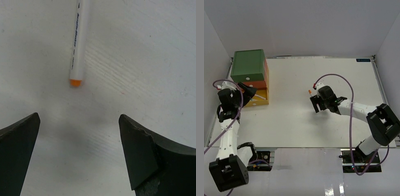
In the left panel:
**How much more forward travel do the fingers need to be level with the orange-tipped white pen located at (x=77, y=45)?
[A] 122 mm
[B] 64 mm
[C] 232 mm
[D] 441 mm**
[B]

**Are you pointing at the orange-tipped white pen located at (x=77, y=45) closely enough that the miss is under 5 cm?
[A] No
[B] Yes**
[B]

